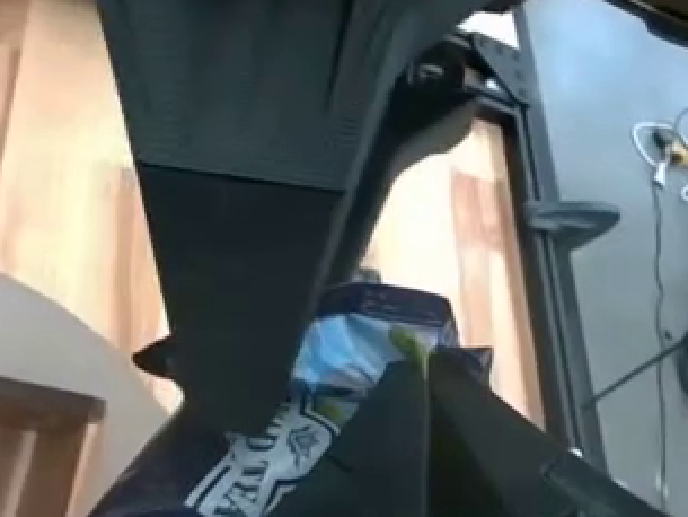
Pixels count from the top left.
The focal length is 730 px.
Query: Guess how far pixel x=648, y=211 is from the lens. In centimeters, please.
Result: 226.3
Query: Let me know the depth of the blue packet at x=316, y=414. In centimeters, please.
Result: 10.4
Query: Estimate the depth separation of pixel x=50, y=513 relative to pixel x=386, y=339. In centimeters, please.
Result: 21.0
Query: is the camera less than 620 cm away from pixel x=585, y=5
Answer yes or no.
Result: Yes.
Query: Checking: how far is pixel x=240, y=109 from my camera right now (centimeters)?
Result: 9.8
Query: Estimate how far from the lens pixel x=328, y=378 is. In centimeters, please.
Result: 10.7
